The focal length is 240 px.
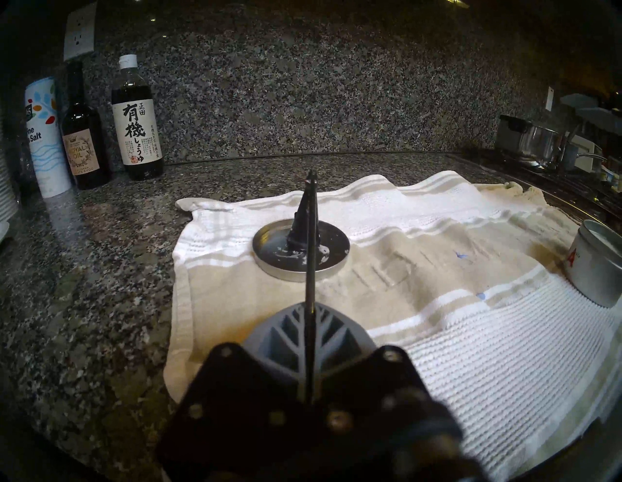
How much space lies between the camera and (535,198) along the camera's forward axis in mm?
349

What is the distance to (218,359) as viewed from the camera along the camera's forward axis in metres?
0.07

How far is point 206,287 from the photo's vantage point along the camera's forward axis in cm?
16.0

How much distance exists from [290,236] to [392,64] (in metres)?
0.55

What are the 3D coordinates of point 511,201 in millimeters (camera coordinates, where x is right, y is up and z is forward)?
(326, 62, 340)

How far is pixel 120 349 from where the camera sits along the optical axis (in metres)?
0.12

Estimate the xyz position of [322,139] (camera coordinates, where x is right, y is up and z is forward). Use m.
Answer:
(0.029, 0.233, 0.538)

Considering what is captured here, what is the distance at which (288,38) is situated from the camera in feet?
1.33

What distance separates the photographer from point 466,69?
1.867ft

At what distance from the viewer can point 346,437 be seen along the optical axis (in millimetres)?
48

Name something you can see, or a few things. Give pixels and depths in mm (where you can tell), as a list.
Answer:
- candle snuffer [304, 221]
- small silver dish [268, 249]: 195 mm

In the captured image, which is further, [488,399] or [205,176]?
[205,176]

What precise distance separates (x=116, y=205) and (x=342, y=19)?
53.7cm

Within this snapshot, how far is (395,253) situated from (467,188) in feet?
0.80

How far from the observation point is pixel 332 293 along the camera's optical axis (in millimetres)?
161

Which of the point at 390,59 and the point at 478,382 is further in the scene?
the point at 390,59

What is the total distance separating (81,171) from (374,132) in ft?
2.02
